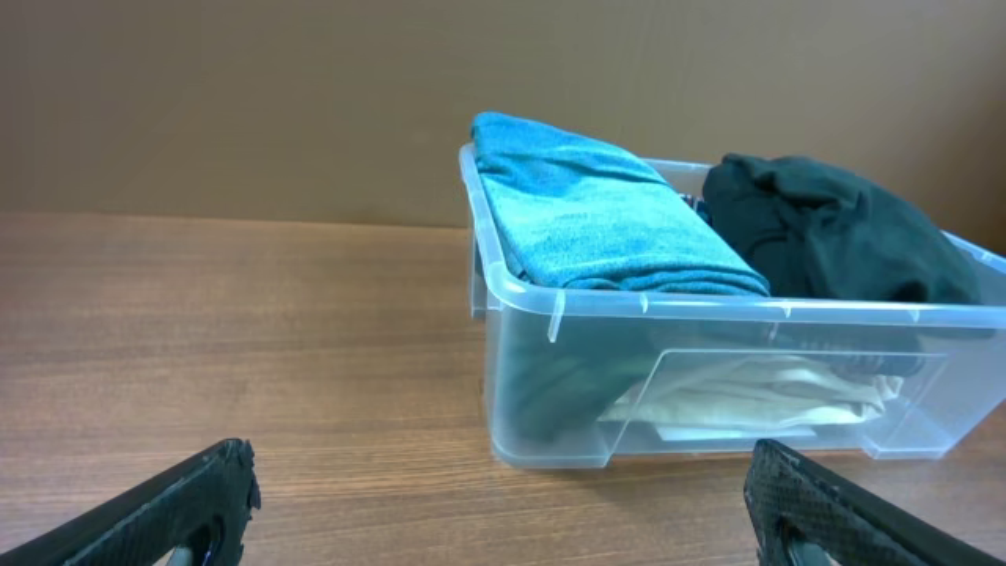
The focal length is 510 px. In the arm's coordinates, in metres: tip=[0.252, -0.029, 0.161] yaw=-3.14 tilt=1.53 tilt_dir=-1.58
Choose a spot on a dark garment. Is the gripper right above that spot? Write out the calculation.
Dark garment: pixel (840, 242)
Spot straight below the gripper: below the picture
Error right in the picture: about 0.235 m
Error up in the picture: about 0.248 m
Picture right, in the arm's axes = (cos(yaw), sin(yaw)) = (cos(-3.14), sin(-3.14)) = (-1.000, -0.002)
Picture up, in the arm's axes = (-sin(yaw), cos(yaw)) = (0.002, -1.000)
Move = error right * picture right + error up * picture up = 0.235 * (-1.000, -0.002) + 0.248 * (0.002, -1.000) = (-0.235, -0.248) m
Target = tip + move = (0.252, -0.029) + (-0.235, -0.248) = (0.017, -0.277) m
Length of the move = sqrt((-0.235)^2 + (-0.248)^2) = 0.342 m
Lined up (within 0.02 m)? 0.342 >= 0.02, so no
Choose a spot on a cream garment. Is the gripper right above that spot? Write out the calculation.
Cream garment: pixel (752, 392)
Spot straight below the gripper: below the picture
Error right in the picture: about 0.169 m
Error up in the picture: about 0.176 m
Picture right, in the arm's axes = (cos(yaw), sin(yaw)) = (cos(-3.14), sin(-3.14)) = (-1.000, -0.002)
Picture up, in the arm's axes = (-sin(yaw), cos(yaw)) = (0.002, -1.000)
Move = error right * picture right + error up * picture up = 0.169 * (-1.000, -0.002) + 0.176 * (0.002, -1.000) = (-0.169, -0.176) m
Target = tip + move = (0.252, -0.029) + (-0.169, -0.176) = (0.083, -0.205) m
Length of the move = sqrt((-0.169)^2 + (-0.176)^2) = 0.244 m
Lined up (within 0.02 m)? 0.244 >= 0.02, so no
